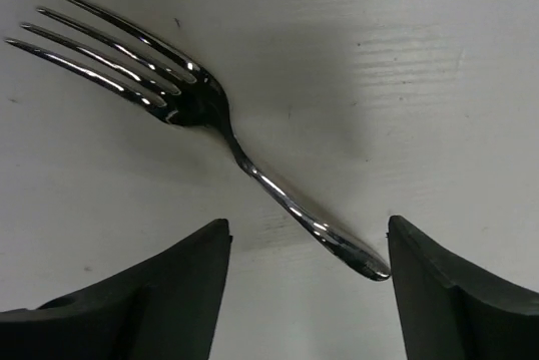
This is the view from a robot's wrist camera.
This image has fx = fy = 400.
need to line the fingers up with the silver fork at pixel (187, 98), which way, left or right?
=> left
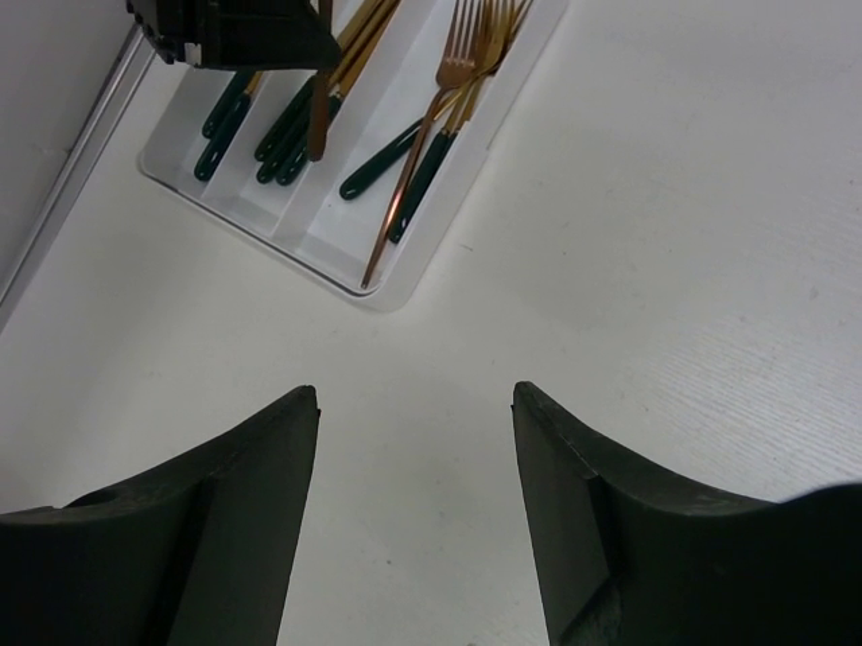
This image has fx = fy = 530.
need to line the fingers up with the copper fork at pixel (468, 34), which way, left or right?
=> right
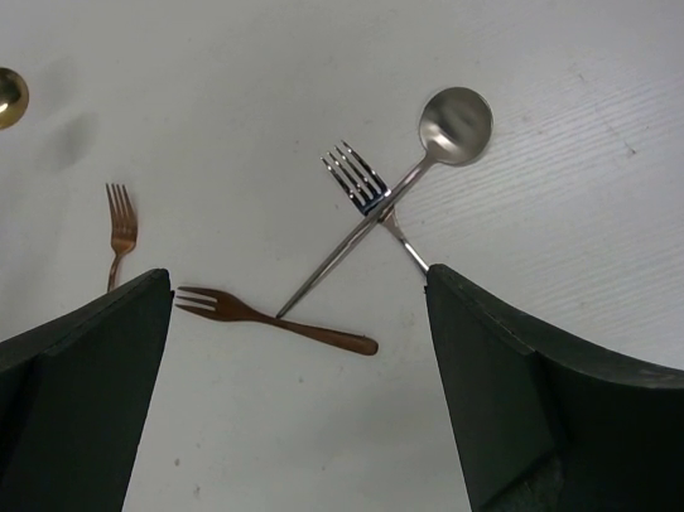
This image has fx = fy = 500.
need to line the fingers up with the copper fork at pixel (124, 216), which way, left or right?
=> left
